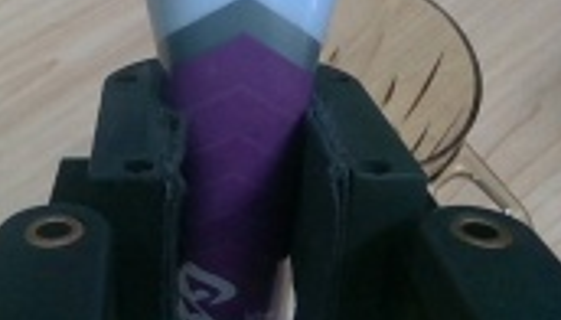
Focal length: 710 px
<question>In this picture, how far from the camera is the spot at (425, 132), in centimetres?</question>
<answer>25.7</answer>
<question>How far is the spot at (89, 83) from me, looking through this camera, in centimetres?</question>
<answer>31.9</answer>
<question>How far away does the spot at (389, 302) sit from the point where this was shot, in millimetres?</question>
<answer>85</answer>
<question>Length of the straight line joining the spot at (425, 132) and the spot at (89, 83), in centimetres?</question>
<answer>15.3</answer>
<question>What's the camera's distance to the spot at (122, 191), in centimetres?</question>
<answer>7.6</answer>
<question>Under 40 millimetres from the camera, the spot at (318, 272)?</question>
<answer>no</answer>
